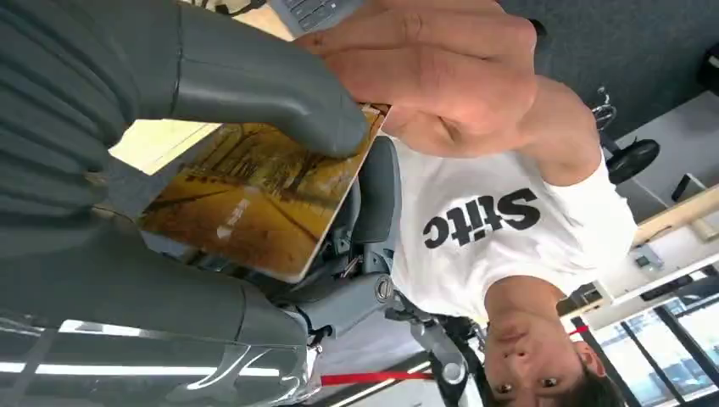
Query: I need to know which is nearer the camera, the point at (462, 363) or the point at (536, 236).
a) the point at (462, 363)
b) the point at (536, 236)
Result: b
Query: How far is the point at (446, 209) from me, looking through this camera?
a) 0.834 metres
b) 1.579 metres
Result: a
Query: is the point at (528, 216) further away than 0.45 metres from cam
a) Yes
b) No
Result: a
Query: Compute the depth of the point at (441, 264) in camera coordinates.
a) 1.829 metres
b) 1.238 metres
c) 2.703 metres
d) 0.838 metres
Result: d
